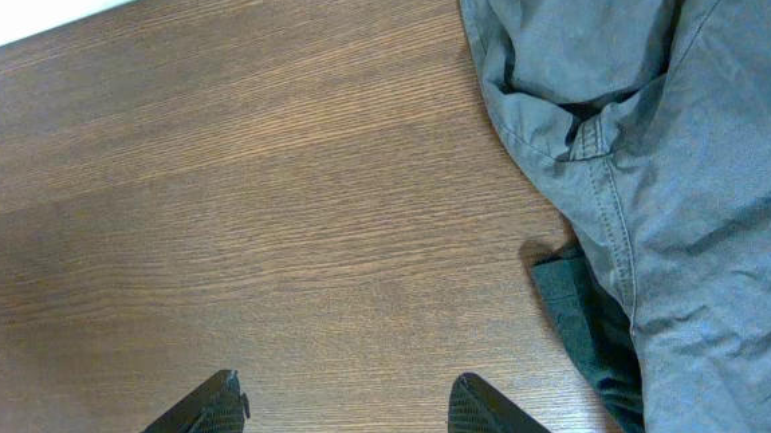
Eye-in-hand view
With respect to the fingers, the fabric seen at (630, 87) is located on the right.
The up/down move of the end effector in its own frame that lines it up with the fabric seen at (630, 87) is 4.6 cm up.
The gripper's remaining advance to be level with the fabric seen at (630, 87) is 17.9 cm.
